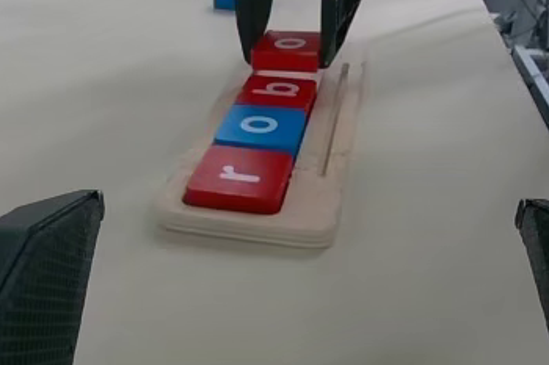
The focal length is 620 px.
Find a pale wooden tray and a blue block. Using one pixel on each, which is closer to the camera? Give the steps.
Pale wooden tray: pixel (306, 221), depth ≈ 18.4 cm
Blue block: pixel (264, 127), depth ≈ 22.9 cm
Depths: 18.4 < 22.9
Answer: pale wooden tray
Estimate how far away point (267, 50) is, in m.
0.285
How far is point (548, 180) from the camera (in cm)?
21.8
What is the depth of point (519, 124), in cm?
25.6
